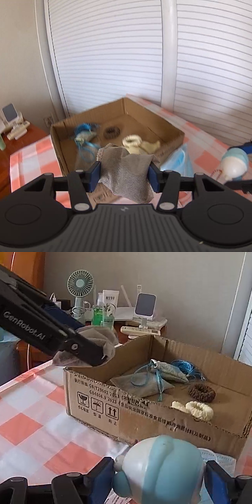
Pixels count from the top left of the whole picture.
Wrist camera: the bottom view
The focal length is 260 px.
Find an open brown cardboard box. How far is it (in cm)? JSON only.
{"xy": [113, 409], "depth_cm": 32.2}
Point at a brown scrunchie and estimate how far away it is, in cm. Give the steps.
Pixel: (201, 392)
Edge pixels: (188, 389), (215, 396)
Span in the image = sqrt((215 - 188)^2 + (396 - 389)^2) = 28 px
Actual span ≈ 4.8 cm
Depth = focal length * actual span / span in the image = 260 * 4.8 / 28 = 44.6 cm
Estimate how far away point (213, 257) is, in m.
0.930
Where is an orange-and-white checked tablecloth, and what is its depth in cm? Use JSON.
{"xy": [5, 430], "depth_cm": 32.7}
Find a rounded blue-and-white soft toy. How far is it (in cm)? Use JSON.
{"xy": [160, 473], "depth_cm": 11.7}
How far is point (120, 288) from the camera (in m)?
1.011
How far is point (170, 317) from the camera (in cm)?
108.2
